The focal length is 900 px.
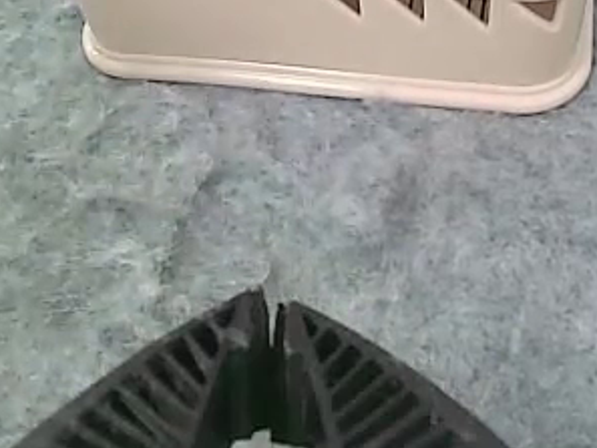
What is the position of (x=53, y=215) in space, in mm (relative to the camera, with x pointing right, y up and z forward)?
(-61, 2, 231)

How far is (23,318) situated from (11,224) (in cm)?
2.8

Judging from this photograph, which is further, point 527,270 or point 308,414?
point 527,270

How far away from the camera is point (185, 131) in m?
0.24

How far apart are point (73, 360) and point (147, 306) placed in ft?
0.07

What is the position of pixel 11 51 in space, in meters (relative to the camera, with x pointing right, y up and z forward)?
(-0.084, 0.050, 0.265)

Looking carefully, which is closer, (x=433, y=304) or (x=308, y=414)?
(x=308, y=414)

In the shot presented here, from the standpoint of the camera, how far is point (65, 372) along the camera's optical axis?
0.21 metres

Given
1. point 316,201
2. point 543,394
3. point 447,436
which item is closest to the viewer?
point 447,436

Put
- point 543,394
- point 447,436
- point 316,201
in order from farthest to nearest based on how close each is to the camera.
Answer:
point 316,201
point 543,394
point 447,436

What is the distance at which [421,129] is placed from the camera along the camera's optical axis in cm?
23.1

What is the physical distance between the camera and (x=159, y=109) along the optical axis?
245 millimetres

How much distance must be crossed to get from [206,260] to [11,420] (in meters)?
0.05

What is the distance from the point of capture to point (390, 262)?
0.21 meters

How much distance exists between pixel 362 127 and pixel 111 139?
67 millimetres

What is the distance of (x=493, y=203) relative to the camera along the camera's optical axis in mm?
216

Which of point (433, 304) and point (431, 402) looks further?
point (433, 304)

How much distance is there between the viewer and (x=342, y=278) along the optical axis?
0.21m

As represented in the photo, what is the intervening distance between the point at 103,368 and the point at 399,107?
98mm

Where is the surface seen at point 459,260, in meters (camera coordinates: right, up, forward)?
(0.037, -0.008, 0.209)

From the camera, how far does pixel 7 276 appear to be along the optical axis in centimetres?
22.3

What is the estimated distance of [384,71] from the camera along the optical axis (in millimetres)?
232
